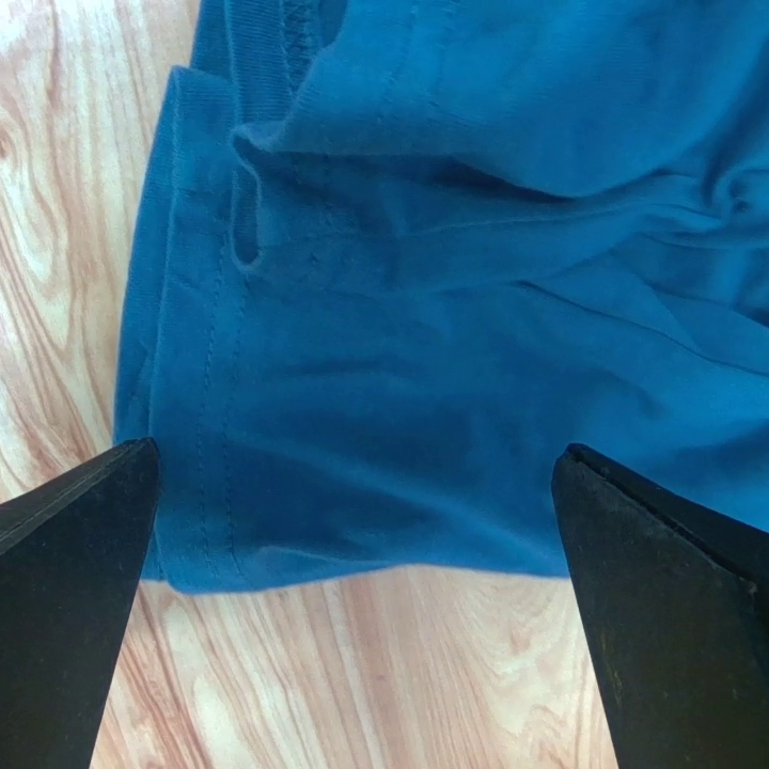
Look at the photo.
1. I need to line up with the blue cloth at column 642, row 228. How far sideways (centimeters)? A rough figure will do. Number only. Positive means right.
+6
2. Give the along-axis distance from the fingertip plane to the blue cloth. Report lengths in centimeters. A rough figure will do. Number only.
4
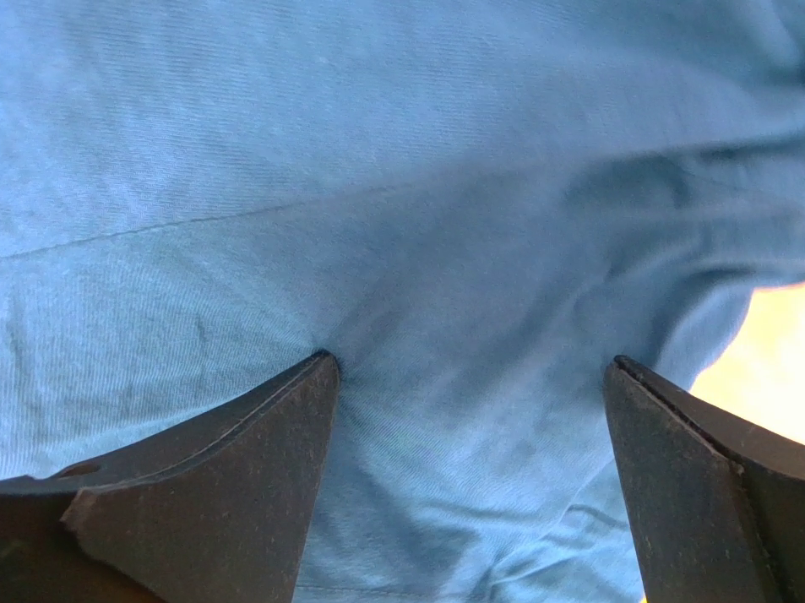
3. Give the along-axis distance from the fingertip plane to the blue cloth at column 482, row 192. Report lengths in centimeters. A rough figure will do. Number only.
3
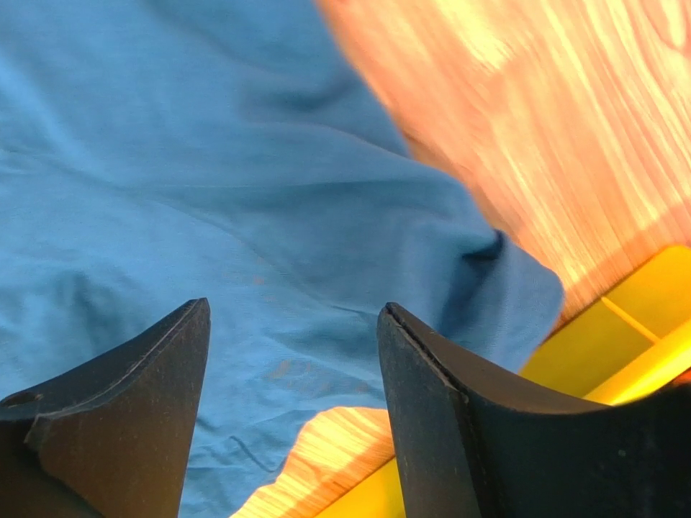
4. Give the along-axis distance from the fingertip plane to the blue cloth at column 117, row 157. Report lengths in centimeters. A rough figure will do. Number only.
7
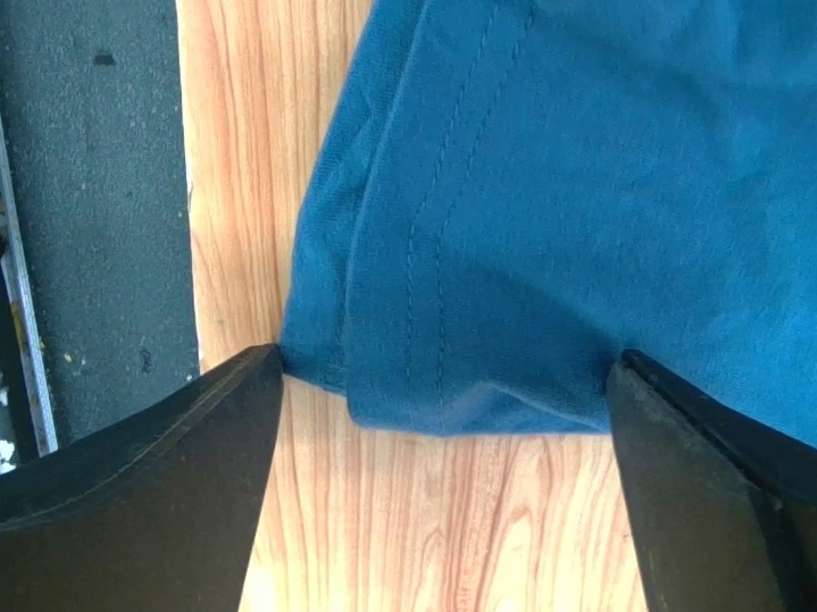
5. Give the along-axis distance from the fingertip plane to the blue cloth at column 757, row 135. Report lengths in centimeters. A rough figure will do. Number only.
2
